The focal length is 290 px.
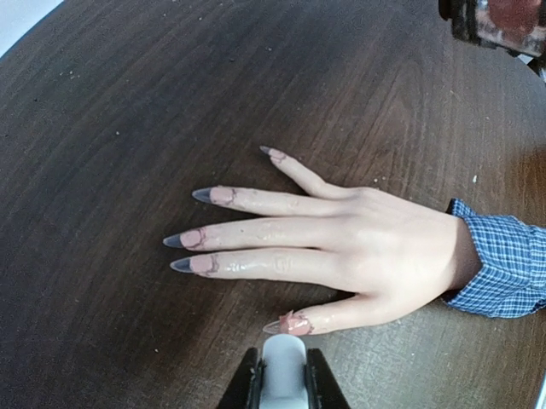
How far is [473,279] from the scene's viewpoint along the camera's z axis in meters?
0.142

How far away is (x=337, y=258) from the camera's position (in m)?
0.155

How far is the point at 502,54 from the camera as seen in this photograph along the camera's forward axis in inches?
13.04

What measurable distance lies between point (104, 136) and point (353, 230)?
187 mm

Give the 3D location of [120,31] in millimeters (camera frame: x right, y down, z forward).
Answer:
(-160, -182, 217)

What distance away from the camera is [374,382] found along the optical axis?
0.161 m

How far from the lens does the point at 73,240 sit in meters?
0.158

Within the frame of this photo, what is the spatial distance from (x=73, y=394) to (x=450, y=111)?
400 millimetres

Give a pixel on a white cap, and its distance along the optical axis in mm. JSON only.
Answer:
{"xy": [283, 375], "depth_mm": 80}

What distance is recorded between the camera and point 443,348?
0.573ft

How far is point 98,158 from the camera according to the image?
17.7cm

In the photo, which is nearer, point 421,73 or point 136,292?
point 136,292

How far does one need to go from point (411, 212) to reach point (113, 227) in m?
0.193

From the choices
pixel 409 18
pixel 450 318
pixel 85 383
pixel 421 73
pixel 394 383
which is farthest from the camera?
pixel 409 18

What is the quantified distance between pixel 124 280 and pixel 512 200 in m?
0.348

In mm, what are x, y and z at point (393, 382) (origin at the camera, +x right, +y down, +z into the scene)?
(77, 115, 163)

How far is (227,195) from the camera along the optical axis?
157mm

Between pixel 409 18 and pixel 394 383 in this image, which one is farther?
pixel 409 18
